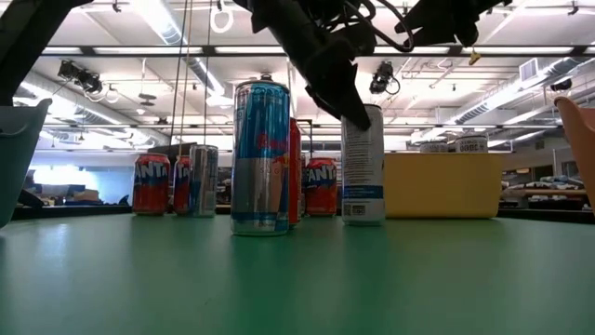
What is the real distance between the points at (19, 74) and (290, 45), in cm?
36.2
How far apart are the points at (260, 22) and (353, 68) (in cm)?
15.8
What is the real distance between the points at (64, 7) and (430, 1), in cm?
50.6
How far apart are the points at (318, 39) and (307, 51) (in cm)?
2.2
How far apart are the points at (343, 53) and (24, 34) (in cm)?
40.2
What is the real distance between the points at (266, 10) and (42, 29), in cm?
29.8
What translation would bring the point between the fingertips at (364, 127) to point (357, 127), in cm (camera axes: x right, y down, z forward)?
-0.4, -0.6, 3.3
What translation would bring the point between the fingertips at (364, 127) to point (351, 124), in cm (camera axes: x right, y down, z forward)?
-1.2, -1.0, 3.4
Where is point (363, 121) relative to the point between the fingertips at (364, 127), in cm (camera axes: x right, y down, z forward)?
-1.0, -0.3, -3.8
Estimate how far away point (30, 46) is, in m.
0.398
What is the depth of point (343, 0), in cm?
41.8
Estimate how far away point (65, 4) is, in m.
0.415
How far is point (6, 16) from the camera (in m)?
0.381
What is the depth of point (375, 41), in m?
0.393
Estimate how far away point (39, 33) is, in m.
0.401
